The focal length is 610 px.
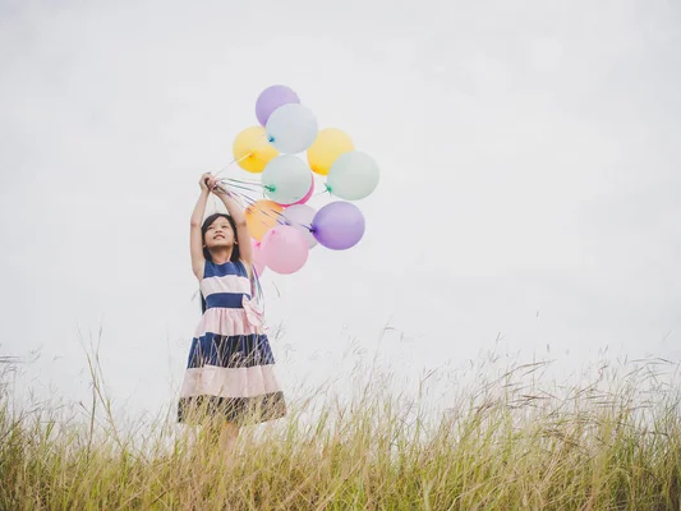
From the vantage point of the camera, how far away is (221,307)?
11.7 ft

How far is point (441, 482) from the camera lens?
2.30 metres

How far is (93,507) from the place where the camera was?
2198 mm

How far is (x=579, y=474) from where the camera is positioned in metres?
2.83

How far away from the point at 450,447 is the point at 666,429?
1.26 meters

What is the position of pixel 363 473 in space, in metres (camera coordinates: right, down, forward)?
(0.09, 0.82, 2.31)

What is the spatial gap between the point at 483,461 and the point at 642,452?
1.06 meters

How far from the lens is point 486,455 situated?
264 cm

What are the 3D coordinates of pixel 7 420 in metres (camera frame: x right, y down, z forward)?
(-1.53, 0.76, 2.83)

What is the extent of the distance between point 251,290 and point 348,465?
156 centimetres

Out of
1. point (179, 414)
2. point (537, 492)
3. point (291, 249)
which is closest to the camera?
point (537, 492)

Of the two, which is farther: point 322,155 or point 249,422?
point 322,155

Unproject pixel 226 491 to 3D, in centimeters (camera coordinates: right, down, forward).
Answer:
(-42, 88, 229)

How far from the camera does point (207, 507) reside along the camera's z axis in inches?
87.3

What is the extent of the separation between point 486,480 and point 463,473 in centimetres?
14

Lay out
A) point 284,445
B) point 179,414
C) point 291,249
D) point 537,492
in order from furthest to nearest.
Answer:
point 291,249
point 179,414
point 284,445
point 537,492

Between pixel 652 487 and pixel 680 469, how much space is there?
197 millimetres

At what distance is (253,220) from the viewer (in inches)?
161

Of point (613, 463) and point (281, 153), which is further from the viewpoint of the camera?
point (281, 153)

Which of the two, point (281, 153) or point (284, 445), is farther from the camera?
point (281, 153)

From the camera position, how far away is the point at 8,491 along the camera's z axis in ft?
7.86

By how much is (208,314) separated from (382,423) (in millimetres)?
1311

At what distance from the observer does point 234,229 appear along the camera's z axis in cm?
385
